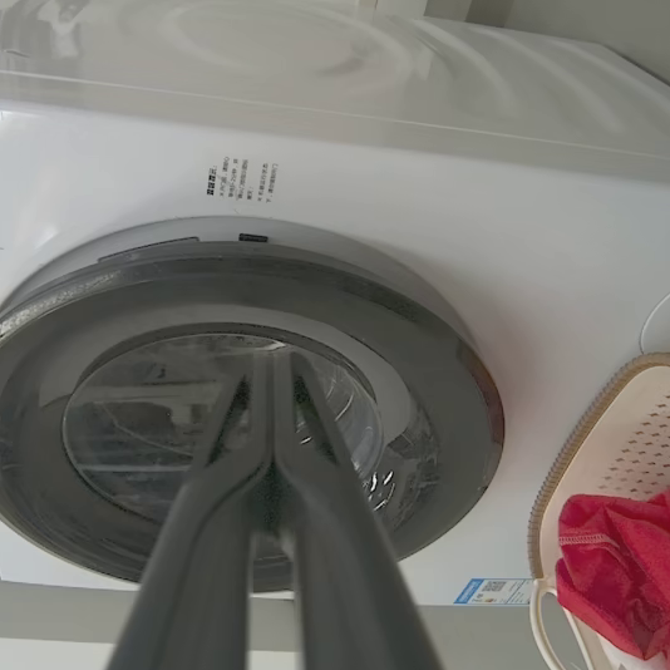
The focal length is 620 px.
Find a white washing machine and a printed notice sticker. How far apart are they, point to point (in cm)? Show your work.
White washing machine: pixel (117, 178), depth ≈ 41.4 cm
Printed notice sticker: pixel (245, 178), depth ≈ 41.2 cm
Difference across the image ≈ 8.6 cm
Depth difference = 41.4 - 41.2 = 0.2 cm
Distance = sqrt(difference across the image^2 + depth difference^2) = sqrt(8.6^2 + 0.2^2) = 8.6 cm
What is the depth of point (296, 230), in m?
0.422
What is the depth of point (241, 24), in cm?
58.6
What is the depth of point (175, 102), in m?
0.404
